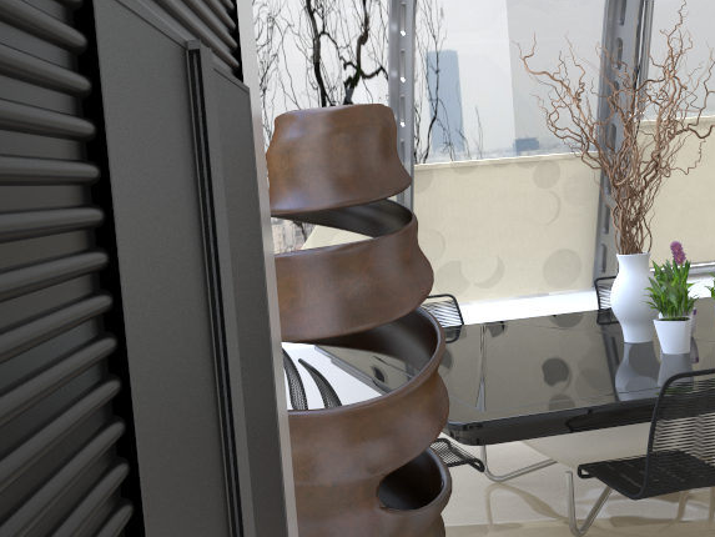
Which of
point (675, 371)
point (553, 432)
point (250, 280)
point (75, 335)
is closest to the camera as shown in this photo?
point (75, 335)

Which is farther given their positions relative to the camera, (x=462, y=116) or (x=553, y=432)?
(x=462, y=116)

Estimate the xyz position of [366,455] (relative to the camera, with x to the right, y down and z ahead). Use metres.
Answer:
(0.02, 0.46, 2.70)

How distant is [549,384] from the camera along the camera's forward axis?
4510 millimetres

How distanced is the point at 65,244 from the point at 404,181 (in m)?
2.09

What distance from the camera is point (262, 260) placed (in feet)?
5.95

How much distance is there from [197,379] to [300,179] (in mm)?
1634

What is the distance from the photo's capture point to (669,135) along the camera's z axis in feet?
16.5

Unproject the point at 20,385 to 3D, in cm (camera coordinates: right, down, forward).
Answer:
(-18, 6, 60)

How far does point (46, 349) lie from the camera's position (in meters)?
0.66

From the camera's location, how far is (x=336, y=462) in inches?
106

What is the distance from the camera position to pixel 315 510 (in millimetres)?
2775

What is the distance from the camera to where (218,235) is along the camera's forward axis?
1.28m

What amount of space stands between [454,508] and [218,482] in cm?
441

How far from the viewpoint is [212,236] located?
49.5 inches

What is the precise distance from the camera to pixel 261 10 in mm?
6950

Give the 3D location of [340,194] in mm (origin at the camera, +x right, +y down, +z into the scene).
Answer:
(-42, -180, 2683)

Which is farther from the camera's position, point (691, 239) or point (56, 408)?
point (691, 239)

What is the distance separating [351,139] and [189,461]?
1737mm

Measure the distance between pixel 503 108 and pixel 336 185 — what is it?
5.10 m

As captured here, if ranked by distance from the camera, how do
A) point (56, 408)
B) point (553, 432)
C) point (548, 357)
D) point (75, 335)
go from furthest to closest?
point (548, 357)
point (553, 432)
point (75, 335)
point (56, 408)

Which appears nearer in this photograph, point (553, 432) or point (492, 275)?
point (553, 432)

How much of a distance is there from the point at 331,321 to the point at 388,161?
0.43m
